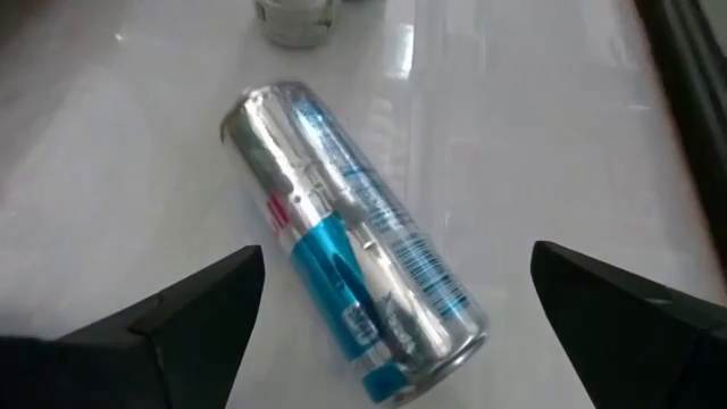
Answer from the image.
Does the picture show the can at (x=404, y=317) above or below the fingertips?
below
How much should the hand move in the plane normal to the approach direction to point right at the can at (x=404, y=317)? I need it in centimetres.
right 0.5 centimetres, then down 2.6 centimetres
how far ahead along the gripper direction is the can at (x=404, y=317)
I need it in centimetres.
1.1 centimetres
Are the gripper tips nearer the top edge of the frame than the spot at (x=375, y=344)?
yes
